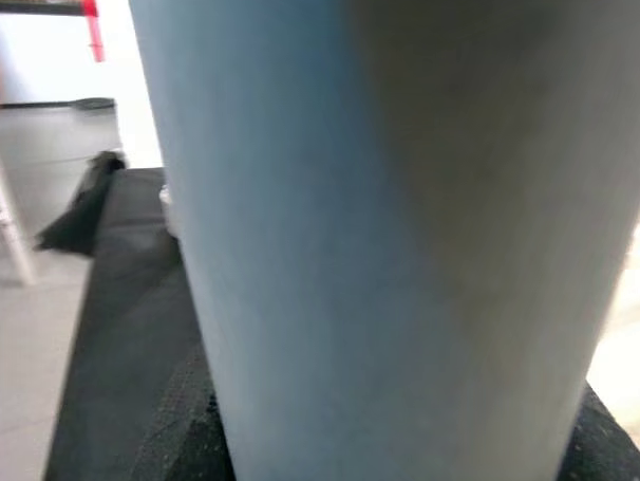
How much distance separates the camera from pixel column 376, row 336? It's about 50 millimeters away.
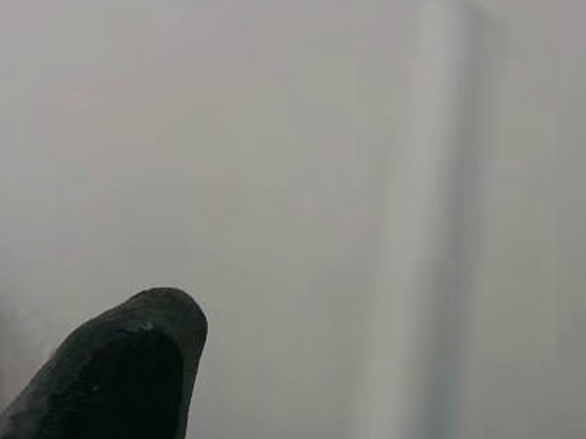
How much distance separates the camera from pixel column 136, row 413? It's about 74 millimeters away.
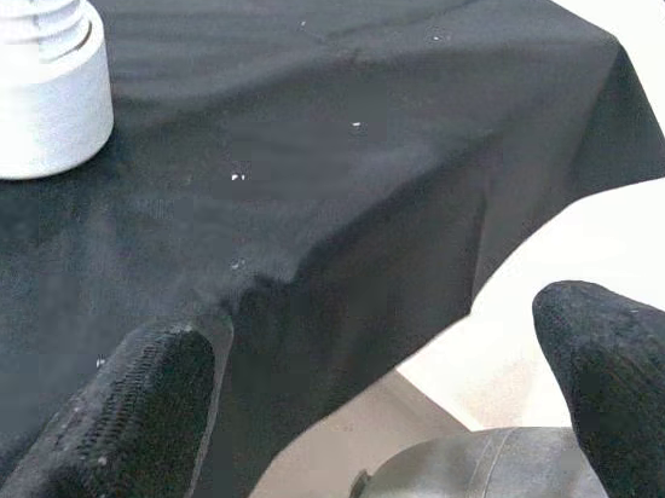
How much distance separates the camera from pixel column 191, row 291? It's about 166 millimeters away.
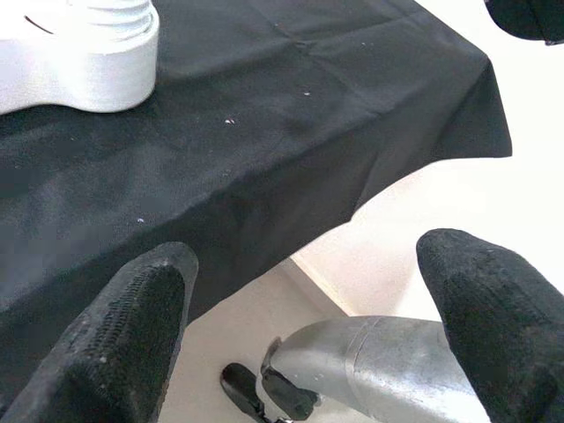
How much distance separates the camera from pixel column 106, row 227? It's about 148 millimeters away.
